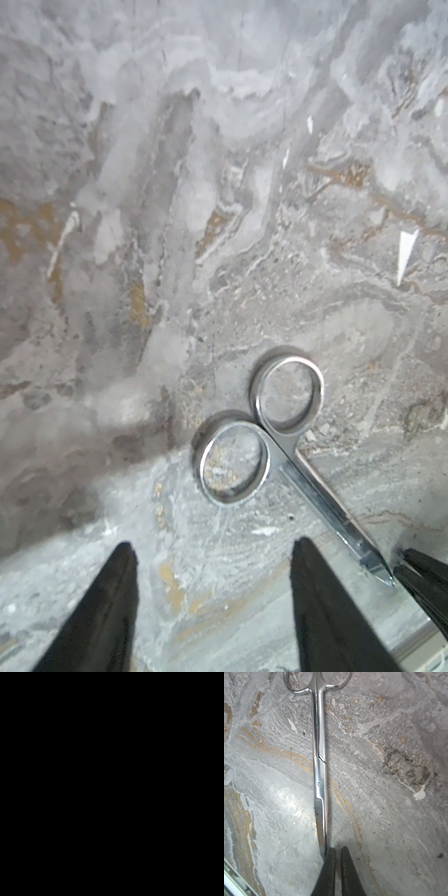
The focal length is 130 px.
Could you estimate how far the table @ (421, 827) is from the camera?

about 90 millimeters

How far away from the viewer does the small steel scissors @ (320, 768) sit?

about 101 millimeters

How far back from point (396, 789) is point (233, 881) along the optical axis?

about 46 millimeters

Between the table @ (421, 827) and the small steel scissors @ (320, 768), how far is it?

about 85 millimeters

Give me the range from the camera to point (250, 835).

about 111 millimeters

